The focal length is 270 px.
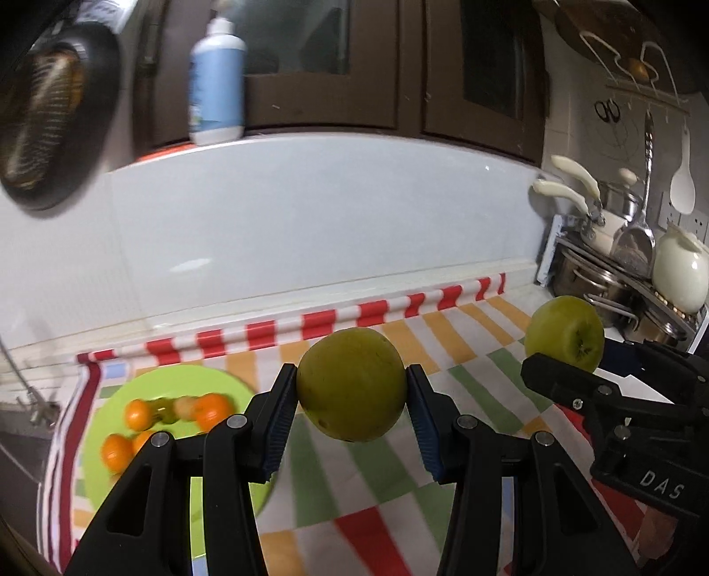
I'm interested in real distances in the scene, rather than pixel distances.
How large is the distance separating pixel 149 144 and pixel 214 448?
36.1 cm

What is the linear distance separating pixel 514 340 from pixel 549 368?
0.299 meters

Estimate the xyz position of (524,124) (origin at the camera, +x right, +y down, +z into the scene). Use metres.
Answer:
(0.365, -0.373, 0.395)

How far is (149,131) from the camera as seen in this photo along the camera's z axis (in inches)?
8.60

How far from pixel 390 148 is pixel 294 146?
0.373ft

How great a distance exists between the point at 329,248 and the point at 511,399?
0.288 meters

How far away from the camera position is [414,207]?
33.9 cm

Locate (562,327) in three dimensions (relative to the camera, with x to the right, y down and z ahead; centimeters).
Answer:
(10.2, 1.2, 10.3)

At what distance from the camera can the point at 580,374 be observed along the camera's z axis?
85 mm

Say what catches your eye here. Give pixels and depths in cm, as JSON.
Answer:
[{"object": "round lime-green plate", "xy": [186, 381], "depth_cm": 25.6}]

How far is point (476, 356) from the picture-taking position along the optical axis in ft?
1.080

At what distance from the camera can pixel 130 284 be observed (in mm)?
249

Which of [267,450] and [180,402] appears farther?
[180,402]

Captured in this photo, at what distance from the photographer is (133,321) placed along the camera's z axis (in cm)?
27.1

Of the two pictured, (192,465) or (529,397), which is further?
(529,397)

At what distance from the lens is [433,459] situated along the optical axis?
0.071 meters

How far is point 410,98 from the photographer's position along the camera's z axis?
31.4 cm

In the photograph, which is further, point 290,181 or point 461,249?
point 461,249
